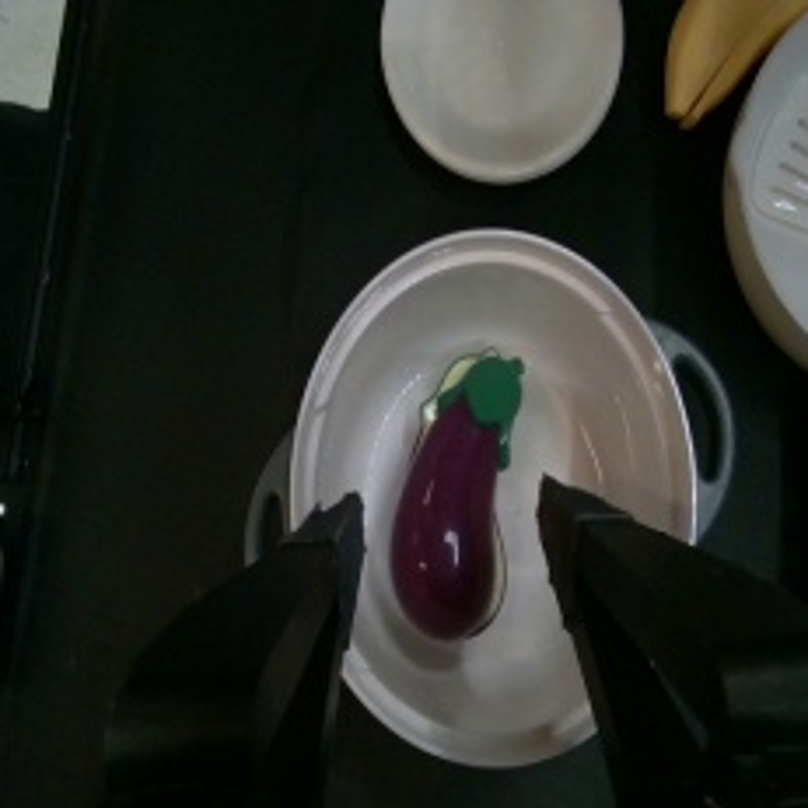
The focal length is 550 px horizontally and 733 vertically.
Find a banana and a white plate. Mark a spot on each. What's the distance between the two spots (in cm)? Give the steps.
Banana: pixel (715, 54), depth ≈ 21.5 cm
White plate: pixel (505, 71), depth ≈ 24.4 cm
Offset across the image ≈ 8.0 cm
Depth offset = 24.4 − 21.5 = 2.9 cm
Total distance = √(offset across the image² + depth offset²) = √(8.0² + 2.9²) = 8.5 cm
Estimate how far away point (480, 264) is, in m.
0.177
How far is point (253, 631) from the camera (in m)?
0.083
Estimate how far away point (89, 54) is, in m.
0.258
